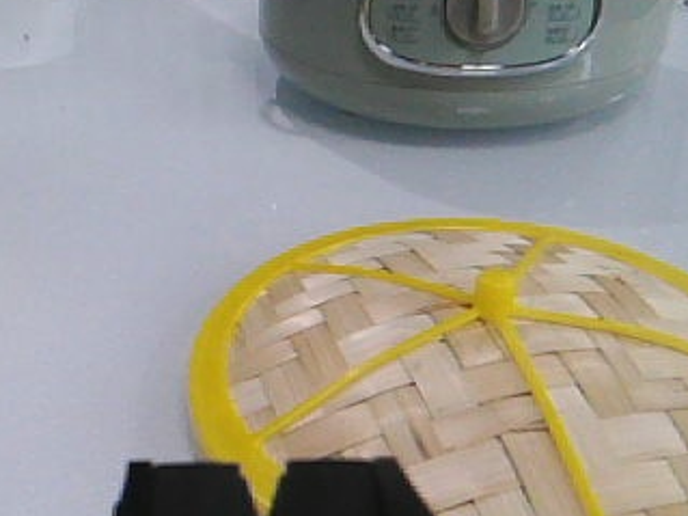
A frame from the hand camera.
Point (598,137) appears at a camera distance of 62 centimetres.
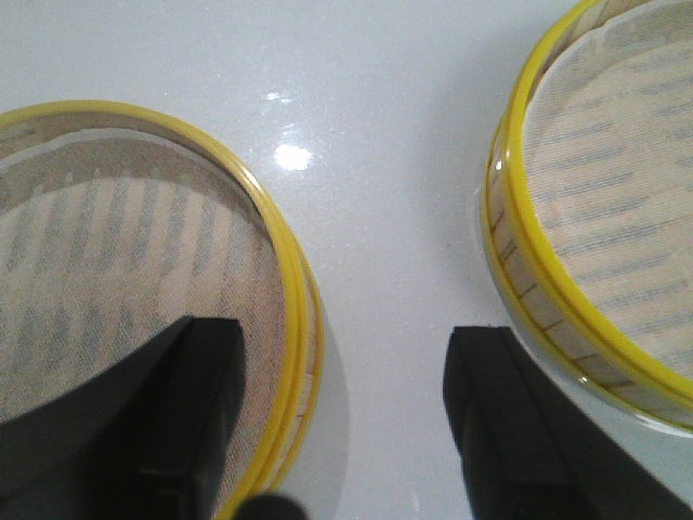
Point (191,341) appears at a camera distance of 10 centimetres.
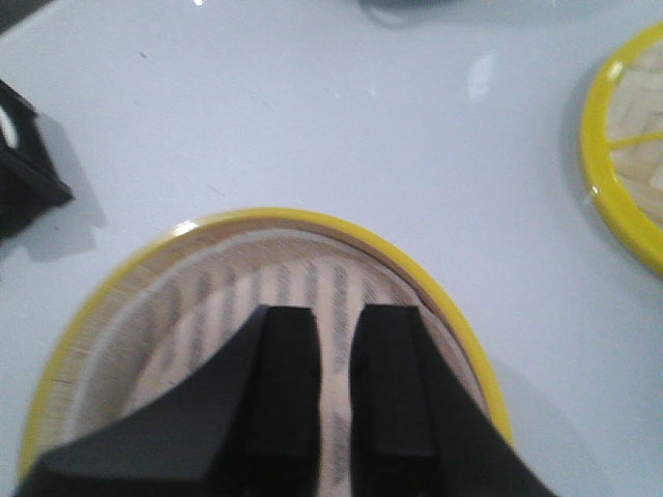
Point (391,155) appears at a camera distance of 40 centimetres.
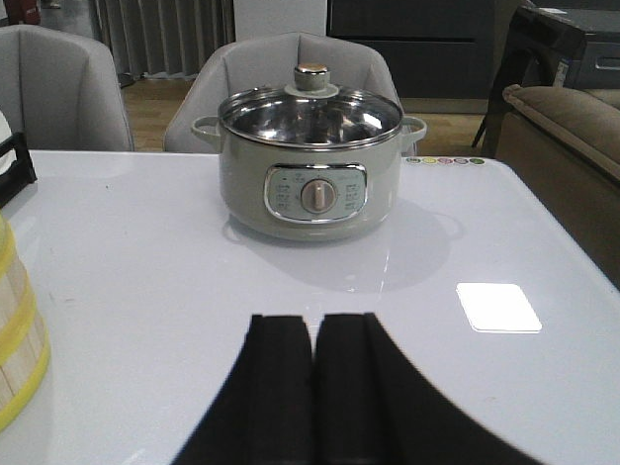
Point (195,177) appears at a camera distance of 77 centimetres.
